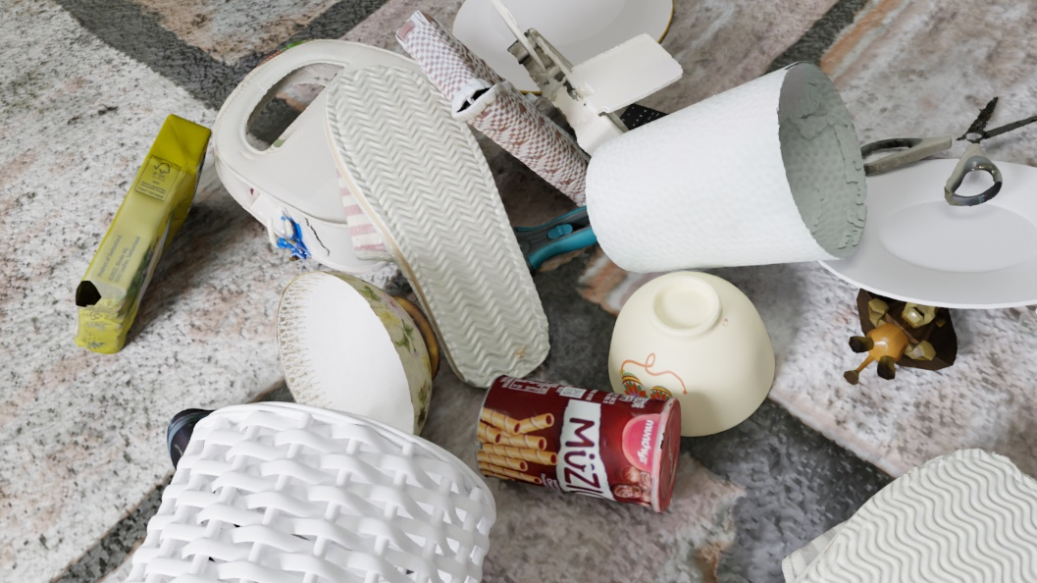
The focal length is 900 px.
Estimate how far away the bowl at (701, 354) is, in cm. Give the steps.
Edge pixels: (608, 357), (774, 357)
Real size ≈ 11.4 cm
Size in pixels = 774 - 608 = 166 px
Distance = focal length * real size / size in pixels = 900 * 11.4 / 166 = 61.8 cm
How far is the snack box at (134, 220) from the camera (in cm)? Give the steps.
Edge pixels: (195, 123), (84, 347)
Real size ≈ 20.8 cm
Size in pixels = sqrt((195 - 84)^2 + (347 - 123)^2) = 250 px
Distance = focal length * real size / size in pixels = 900 * 20.8 / 250 = 74.9 cm
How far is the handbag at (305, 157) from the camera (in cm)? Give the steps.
Edge pixels: (335, 39), (337, 270)
Real size ≈ 20.0 cm
Size in pixels = sqrt((337 - 335)^2 + (270 - 39)^2) = 231 px
Distance = focal length * real size / size in pixels = 900 * 20.0 / 231 = 77.9 cm
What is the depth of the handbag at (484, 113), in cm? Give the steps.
Edge pixels: (397, 30), (584, 189)
Real size ≈ 19.5 cm
Size in pixels = sqrt((584 - 397)^2 + (189 - 30)^2) = 245 px
Distance = focal length * real size / size in pixels = 900 * 19.5 / 245 = 71.6 cm
